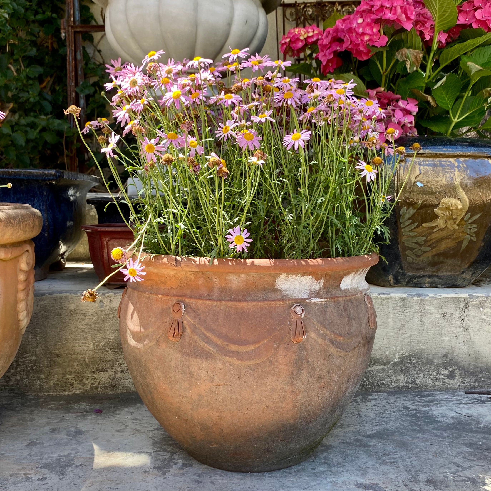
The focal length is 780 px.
Out of the aged terracotta planter at <248, 352> and the red plastic planter at <104, 248>, which one is the farther away? Answer in a sentence.
=> The red plastic planter sits farther back.
For the log: distance between the aged terracotta planter at <248, 352> and the spot at pixel <235, 42> in feet? A rough figure will do. Tell me briefly.
=> About 3ft, straight-line.
I'm trying to figure out if the spot at pixel <252, 351> or the hydrangea leaf at <447, 91> is closer to the camera. Which? Answer in a sentence.
=> The spot at pixel <252, 351> is closer to the camera.
Assess if the spot at pixel <341, 28> is at a larger distance from the camera than the spot at pixel <235, 42>.
=> No.
Give me the depth of the spot at pixel <401, 239>. In feet, please. A rough figure will do. Answer in a sentence.
=> Its depth is about 6ft.
Could you work out the distance between the red plastic planter at <104, 248> and the hydrangea leaf at <447, 91> in feet? A rough figure will do. Tell me briefly.
=> About 3ft.
Can you measure the spot at pixel <401, 239> to the spot at pixel <252, 351> in feet? A rough figure will do. Tell me briefly.
=> approx 2ft
